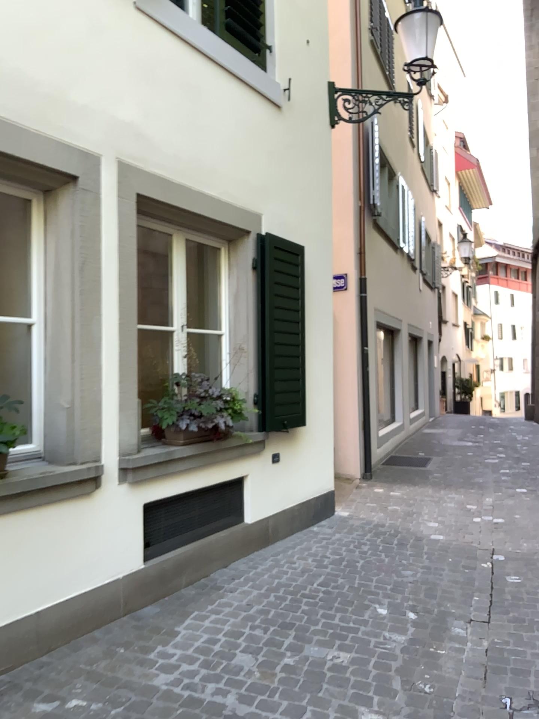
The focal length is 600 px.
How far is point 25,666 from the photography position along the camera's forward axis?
283 centimetres

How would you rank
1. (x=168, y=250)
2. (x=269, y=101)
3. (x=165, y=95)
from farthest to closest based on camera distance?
1. (x=269, y=101)
2. (x=168, y=250)
3. (x=165, y=95)

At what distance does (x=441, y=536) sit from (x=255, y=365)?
209 cm

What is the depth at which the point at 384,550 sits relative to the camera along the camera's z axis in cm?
456

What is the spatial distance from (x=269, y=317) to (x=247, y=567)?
181cm

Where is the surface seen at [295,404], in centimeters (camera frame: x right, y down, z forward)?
(19, 38, 487)

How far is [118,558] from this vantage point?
340 cm

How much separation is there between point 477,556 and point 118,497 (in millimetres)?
2717

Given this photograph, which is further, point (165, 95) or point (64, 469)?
point (165, 95)

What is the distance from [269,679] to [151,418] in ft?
5.56

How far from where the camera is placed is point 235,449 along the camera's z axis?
4.22m

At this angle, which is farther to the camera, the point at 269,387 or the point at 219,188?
the point at 269,387

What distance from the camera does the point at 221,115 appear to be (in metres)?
4.29

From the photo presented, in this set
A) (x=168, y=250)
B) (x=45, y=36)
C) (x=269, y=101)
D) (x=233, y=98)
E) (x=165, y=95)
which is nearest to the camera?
(x=45, y=36)

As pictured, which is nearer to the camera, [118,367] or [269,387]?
[118,367]

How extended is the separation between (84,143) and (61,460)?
169 cm

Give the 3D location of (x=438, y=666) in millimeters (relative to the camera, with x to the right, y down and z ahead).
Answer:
(816, 1502, 2947)

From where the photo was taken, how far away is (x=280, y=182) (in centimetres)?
498

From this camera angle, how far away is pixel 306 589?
380cm

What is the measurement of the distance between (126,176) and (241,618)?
2.60 m

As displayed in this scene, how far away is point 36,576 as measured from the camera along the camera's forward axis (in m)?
2.93

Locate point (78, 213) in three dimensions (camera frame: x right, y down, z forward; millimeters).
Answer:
(-1034, -775, 3256)

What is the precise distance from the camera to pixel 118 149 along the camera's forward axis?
3.42m
